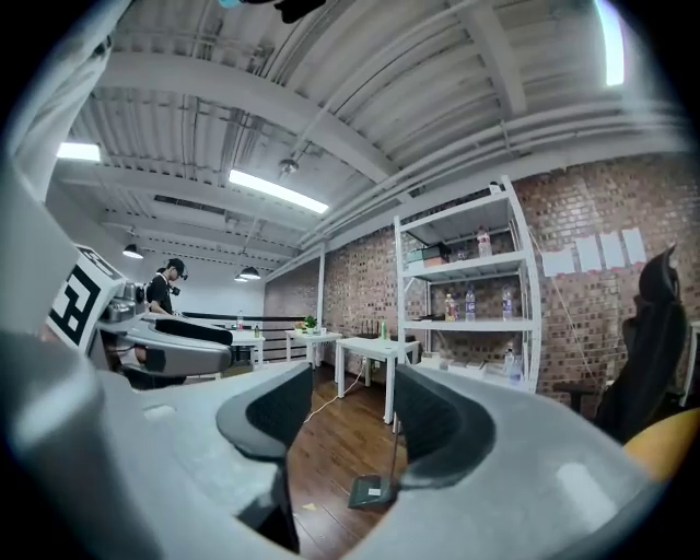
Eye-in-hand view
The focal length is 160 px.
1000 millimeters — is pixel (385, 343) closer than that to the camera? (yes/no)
No.
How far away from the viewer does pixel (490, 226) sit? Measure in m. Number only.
1.239
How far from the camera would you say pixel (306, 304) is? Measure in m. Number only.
3.767
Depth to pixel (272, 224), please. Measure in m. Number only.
3.234
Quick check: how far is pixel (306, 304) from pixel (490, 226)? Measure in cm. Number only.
360.6
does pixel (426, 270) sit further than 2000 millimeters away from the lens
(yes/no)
No.
